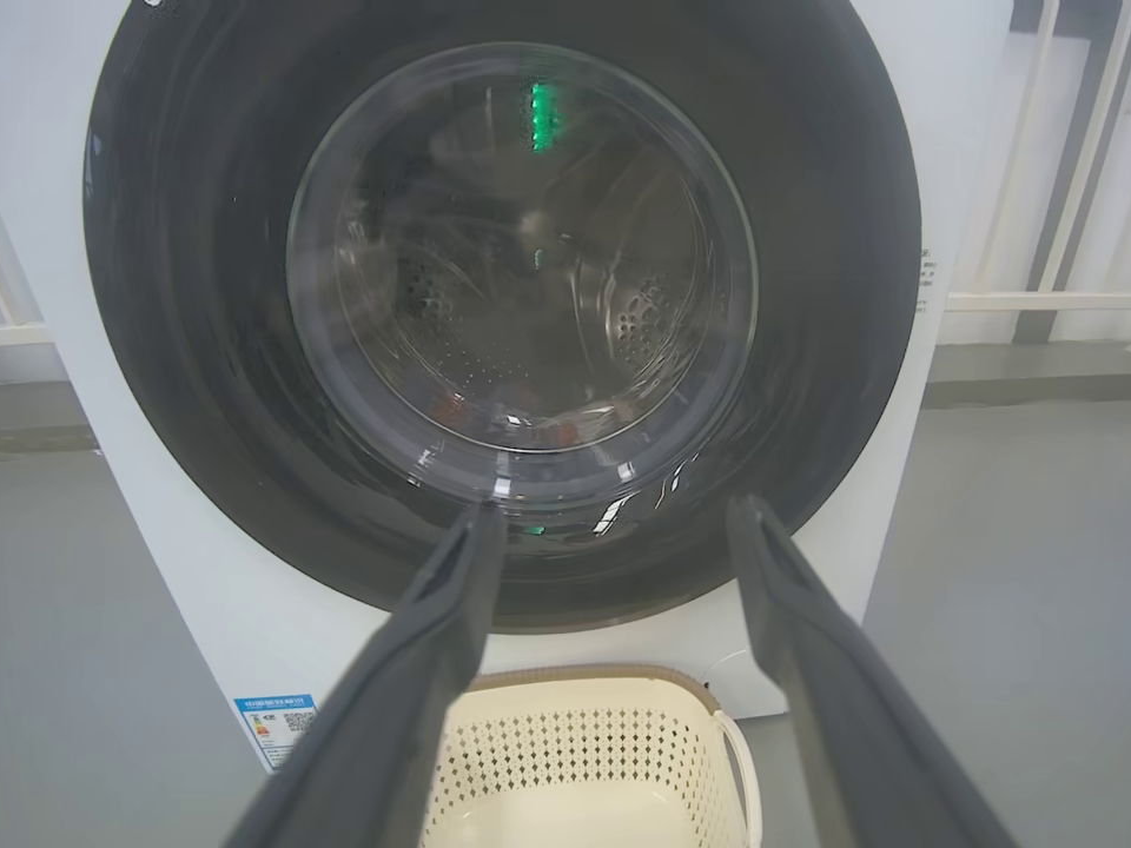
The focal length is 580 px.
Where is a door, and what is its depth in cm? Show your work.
Pixel: (822, 233)
Endpoints: (104, 316), (912, 316)
Size in the image = 912 - 104 = 808 px
Real size ≈ 46.6 cm
Depth = focal length × real size / size in the image = 580 × 46.6 / 808 = 33.5 cm
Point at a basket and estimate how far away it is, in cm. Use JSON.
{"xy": [586, 677], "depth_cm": 49.7}
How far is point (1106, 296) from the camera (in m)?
1.214
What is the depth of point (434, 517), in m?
0.402
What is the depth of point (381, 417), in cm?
40.2
